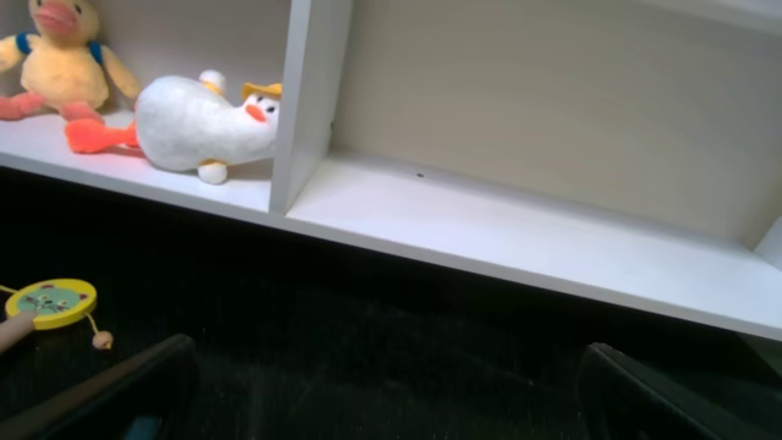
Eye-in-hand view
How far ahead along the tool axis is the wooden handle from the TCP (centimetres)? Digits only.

11.8

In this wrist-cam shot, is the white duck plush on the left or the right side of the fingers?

left

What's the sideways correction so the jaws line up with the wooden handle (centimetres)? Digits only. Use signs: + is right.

-24.4

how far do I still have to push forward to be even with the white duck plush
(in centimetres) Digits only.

23.1

